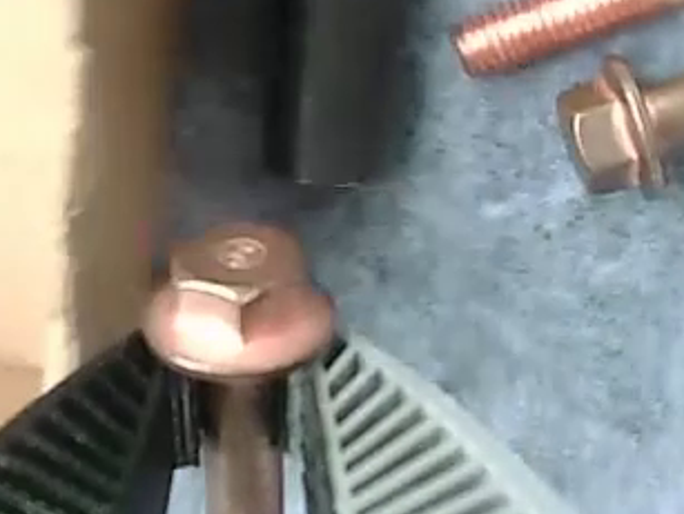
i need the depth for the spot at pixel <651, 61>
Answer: 14.5 cm
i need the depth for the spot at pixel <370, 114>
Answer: 13.9 cm
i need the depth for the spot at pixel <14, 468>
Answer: 9.8 cm
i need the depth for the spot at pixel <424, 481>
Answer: 9.9 cm
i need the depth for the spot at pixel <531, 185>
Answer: 15.4 cm
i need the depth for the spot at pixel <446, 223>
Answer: 15.7 cm
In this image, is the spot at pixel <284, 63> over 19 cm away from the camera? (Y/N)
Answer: N
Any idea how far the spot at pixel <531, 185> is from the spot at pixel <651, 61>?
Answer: 2.5 cm
